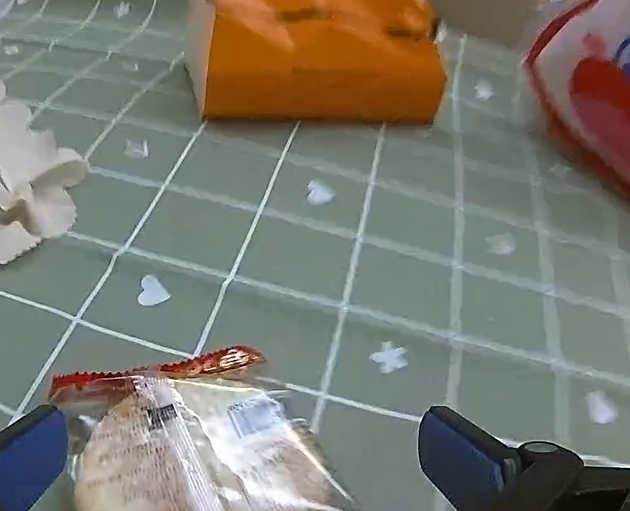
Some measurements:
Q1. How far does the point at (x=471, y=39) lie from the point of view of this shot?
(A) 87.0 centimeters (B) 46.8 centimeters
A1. B

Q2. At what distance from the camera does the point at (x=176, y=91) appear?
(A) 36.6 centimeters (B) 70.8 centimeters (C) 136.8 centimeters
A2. A

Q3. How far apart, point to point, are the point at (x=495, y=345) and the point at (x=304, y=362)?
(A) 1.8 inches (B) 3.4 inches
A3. B

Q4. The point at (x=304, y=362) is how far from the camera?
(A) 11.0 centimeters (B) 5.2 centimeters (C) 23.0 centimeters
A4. C

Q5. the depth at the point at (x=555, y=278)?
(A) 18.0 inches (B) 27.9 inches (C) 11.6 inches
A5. C

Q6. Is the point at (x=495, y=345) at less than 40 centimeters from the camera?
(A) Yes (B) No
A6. A

